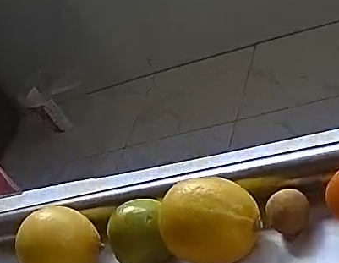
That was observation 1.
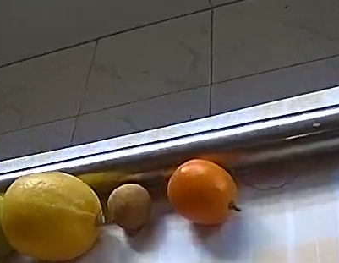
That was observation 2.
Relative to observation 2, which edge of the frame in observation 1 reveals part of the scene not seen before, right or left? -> left
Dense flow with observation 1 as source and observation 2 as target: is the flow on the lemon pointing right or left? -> left
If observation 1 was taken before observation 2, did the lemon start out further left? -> no
